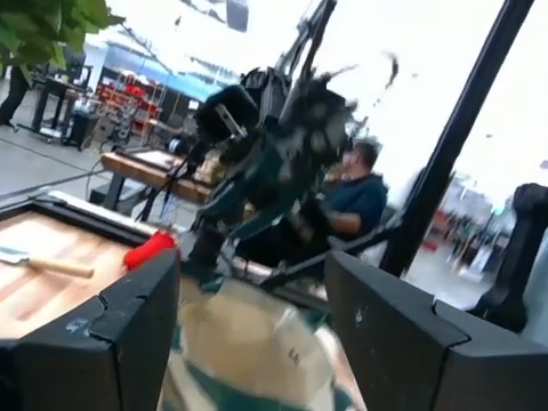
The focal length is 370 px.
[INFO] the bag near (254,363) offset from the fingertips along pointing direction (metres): 0.183
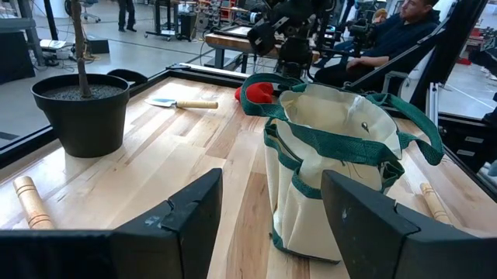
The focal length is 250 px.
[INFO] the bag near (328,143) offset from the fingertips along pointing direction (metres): 0.086
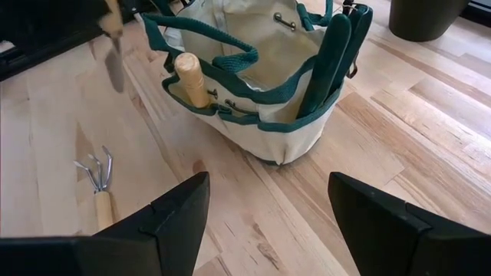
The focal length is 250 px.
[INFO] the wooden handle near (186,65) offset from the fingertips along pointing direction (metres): 0.100
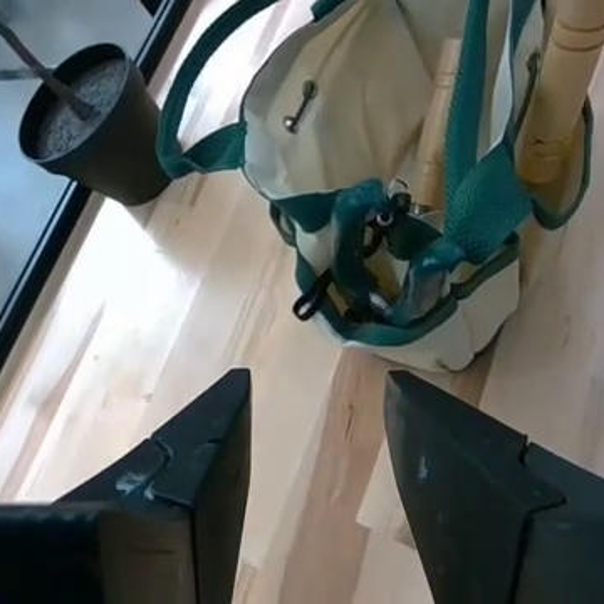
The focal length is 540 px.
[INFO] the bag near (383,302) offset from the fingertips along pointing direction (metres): 0.119
